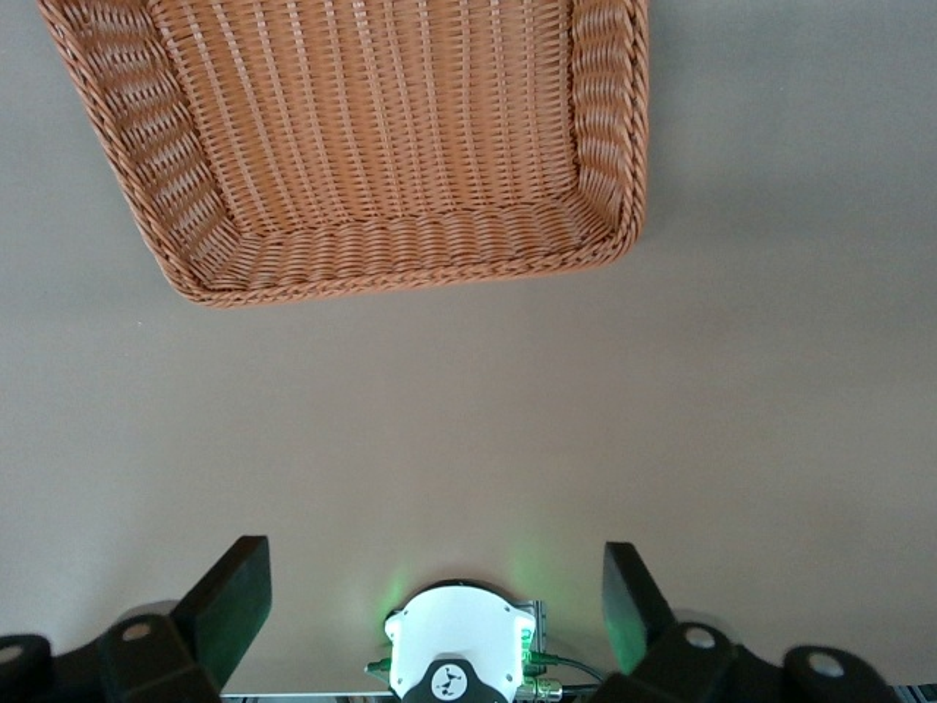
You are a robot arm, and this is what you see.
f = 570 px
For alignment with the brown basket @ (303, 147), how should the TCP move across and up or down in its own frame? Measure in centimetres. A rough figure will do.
left by 11, then up by 19
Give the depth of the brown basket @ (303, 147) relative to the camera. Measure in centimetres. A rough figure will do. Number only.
41
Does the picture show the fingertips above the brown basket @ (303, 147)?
no
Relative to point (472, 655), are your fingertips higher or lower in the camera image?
higher
